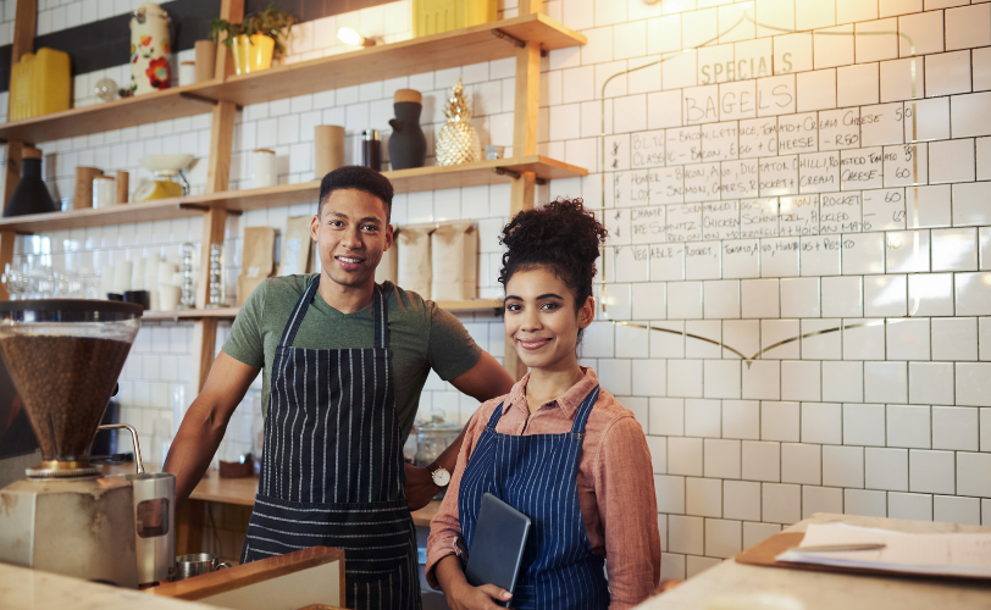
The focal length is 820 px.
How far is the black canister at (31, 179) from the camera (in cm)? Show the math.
Opposite edges: (30, 147), (30, 214)
Physical span: about 36.1 cm
Span in pixels = 214 - 147 = 67 px
Depth = focal length * physical span / span in pixels = 820 * 36.1 / 67 = 441.8 cm
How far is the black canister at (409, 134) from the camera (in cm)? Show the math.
Opposite edges: (407, 88), (407, 168)
Physical span: about 31.9 cm
Span in pixels = 168 - 88 = 80 px
Depth = focal length * physical span / span in pixels = 820 * 31.9 / 80 = 327.0 cm
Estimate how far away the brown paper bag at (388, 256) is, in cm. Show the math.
Opposite edges: (397, 228), (395, 284)
Physical span: about 23.1 cm
Span in pixels = sqrt((397 - 395)^2 + (284 - 228)^2) = 56 px
Depth = focal length * physical span / span in pixels = 820 * 23.1 / 56 = 338.2 cm
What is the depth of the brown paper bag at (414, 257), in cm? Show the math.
Opposite edges: (429, 223), (424, 299)
Physical span: about 30.6 cm
Span in pixels = sqrt((429 - 424)^2 + (299 - 223)^2) = 76 px
Depth = focal length * physical span / span in pixels = 820 * 30.6 / 76 = 330.2 cm
